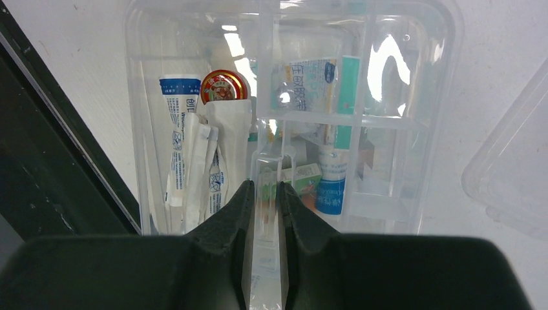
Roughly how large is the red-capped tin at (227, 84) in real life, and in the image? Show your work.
Real span ≈ 2.5 cm
Endpoints: (201, 88), (245, 82)
Span in pixels = √((245 − 201)² + (88 − 82)²) = 44 px
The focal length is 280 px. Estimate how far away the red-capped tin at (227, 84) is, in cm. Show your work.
Depth = focal length × real span / span in pixels = 280 × 2.5 / 44 = 15.9 cm
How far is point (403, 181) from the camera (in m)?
0.28
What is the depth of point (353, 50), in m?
0.25
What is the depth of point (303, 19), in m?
0.25
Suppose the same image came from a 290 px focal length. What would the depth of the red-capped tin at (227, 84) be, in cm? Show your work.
Depth = focal length × real span / span in pixels = 290 × 2.5 / 44 = 16.5 cm
